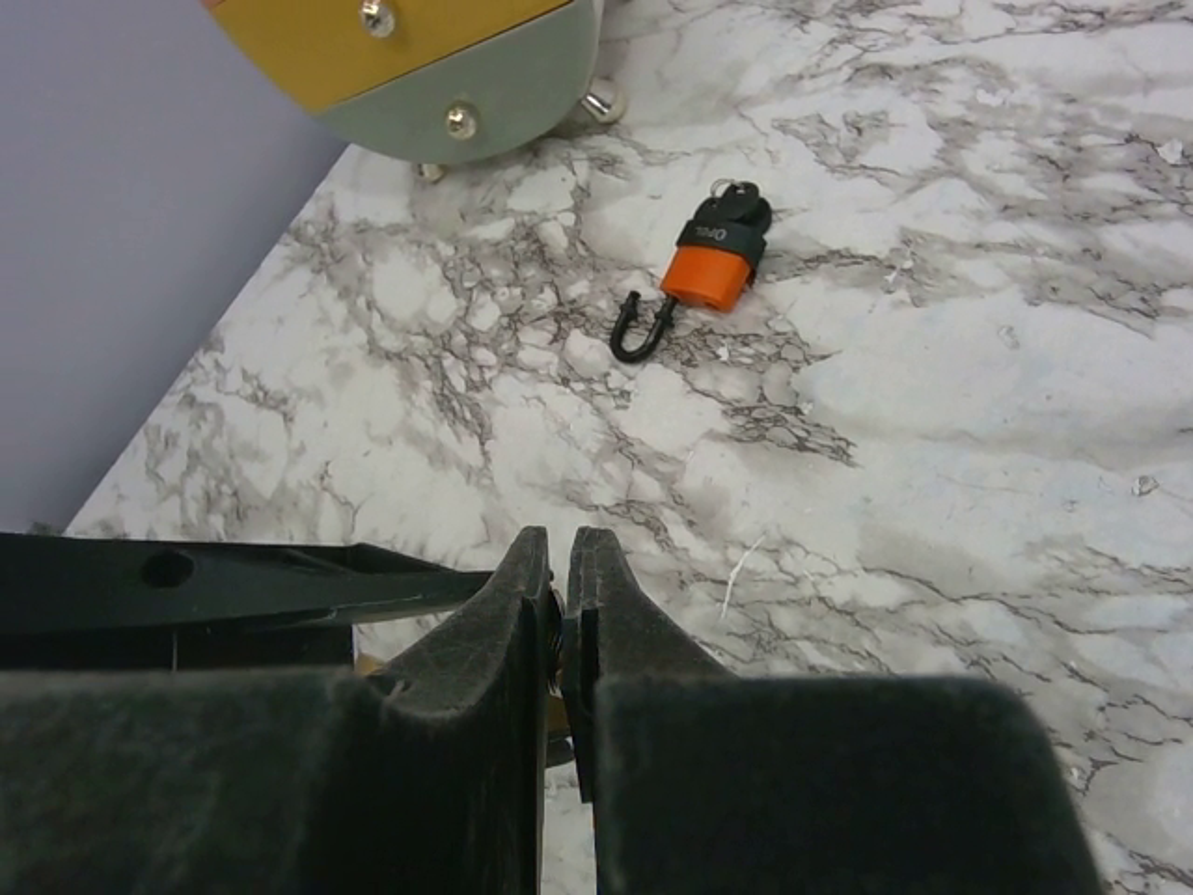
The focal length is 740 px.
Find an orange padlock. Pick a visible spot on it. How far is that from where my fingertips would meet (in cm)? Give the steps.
Where the fingertips would meet: pixel (566, 541), depth ≈ 14.9 cm
Orange padlock: pixel (722, 241), depth ≈ 37.0 cm
Forward = object depth - fingertip depth = 37.0 - 14.9 = 22.1 cm
Right of the fingertips ≈ 6.9 cm
Down from the fingertips ≈ -12.4 cm
Total distance = √(forward² + right² + down²) = √(22.1² + 6.9² + (-12.4)²) = 26.3 cm
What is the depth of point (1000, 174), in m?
0.34
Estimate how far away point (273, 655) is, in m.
0.19
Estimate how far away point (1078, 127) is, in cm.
33.0
